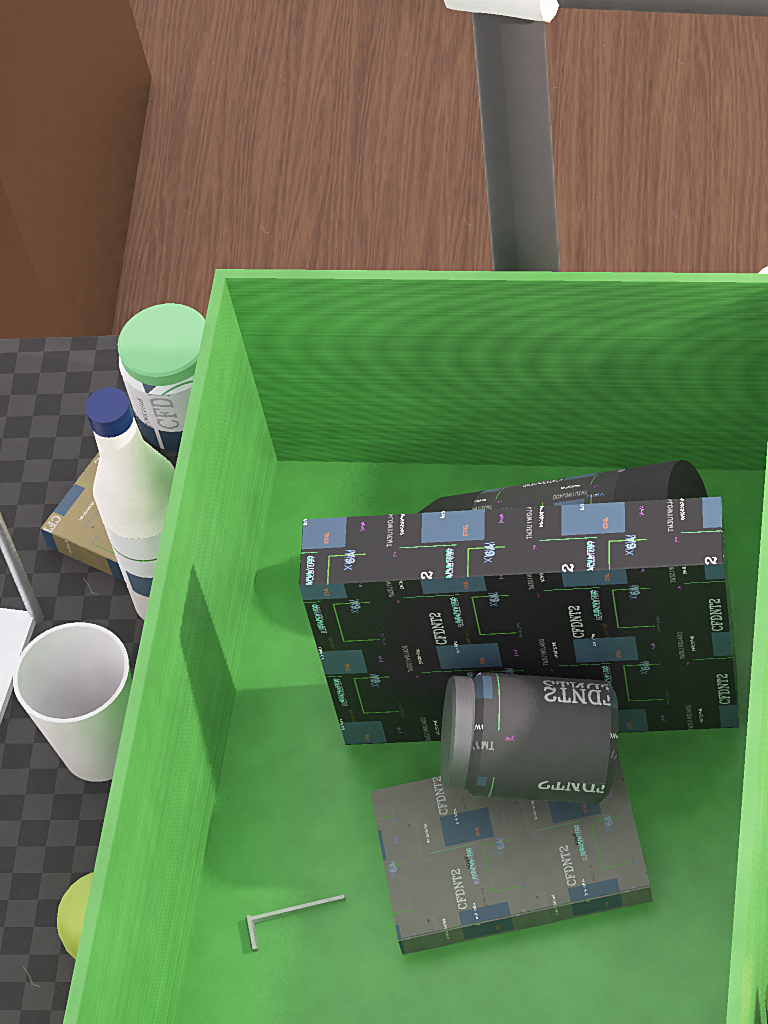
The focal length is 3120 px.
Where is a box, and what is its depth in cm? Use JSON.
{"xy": [523, 610], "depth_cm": 204.9}
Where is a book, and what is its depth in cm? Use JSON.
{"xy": [502, 861], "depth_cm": 210.2}
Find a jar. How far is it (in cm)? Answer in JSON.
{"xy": [529, 737], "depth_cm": 205.3}
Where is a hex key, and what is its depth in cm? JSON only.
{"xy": [284, 912], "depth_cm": 212.2}
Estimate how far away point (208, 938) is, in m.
2.12
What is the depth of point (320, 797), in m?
2.18
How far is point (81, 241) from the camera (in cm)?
347.7
